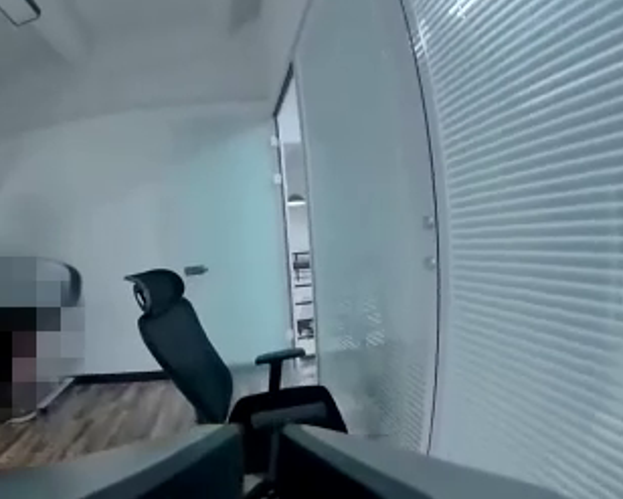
I'd like the distance from the camera to the surface at (300, 194). Use m. Round it.
2.9 m.
What's the range from the camera to the surface at (338, 287)? Use m. Round it.
1.4 m.
In three-dimensional space, how far apart are the surface at (87, 293) and the surface at (377, 233)? Use m. Round it.
2.6 m.
Tell me which of the surface at (87, 293) and the surface at (172, 279) is more distant from the lens.
The surface at (87, 293).
Along the viewing direction, how far away is the surface at (401, 134)? Use m. Round it.
0.9 m.
i need the depth for the surface at (110, 65)
Use m. Round it.
2.4 m.
The surface at (300, 194) and the surface at (110, 65): distance? Use m. Round it.
2.3 m.
Along the viewing direction, how far away is the surface at (377, 233)? Use m. Round it.
1.1 m.
